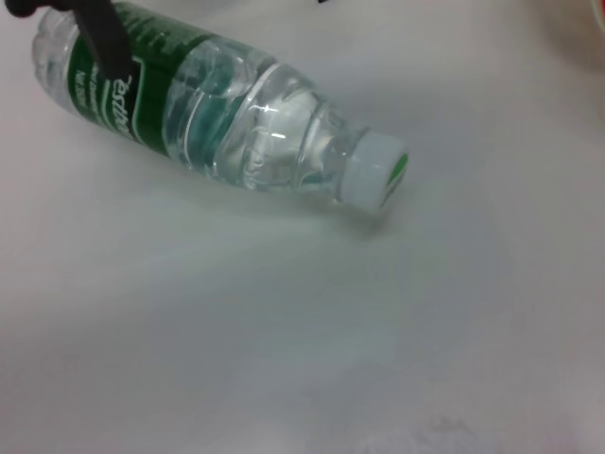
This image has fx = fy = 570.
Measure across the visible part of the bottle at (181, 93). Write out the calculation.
Actual span ~ 18.1 cm
Edge pixels: (35, 37), (401, 177)
Span in the image = sqrt((401 - 35)**2 + (177 - 37)**2) = 392 px
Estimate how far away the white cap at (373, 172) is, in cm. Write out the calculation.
Actual span ~ 3.2 cm
Edge pixels: (358, 208), (389, 136)
Span in the image = sqrt((389 - 358)**2 + (208 - 136)**2) = 78 px
Depth = focal length * actual span / span in the image = 570 * 3.2 / 78 = 23.4 cm
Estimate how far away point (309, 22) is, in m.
0.322
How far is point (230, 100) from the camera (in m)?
0.236
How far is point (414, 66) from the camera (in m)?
0.299
